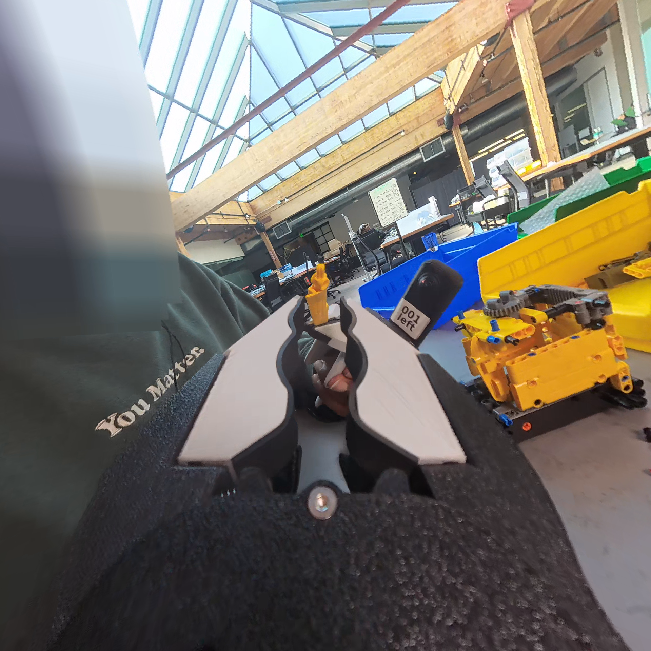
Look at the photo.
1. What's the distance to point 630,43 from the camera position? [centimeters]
398
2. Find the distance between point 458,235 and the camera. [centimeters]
497
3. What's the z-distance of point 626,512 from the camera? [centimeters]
15
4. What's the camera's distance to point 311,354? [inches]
9
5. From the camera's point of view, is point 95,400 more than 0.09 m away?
Yes
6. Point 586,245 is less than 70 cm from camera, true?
Yes
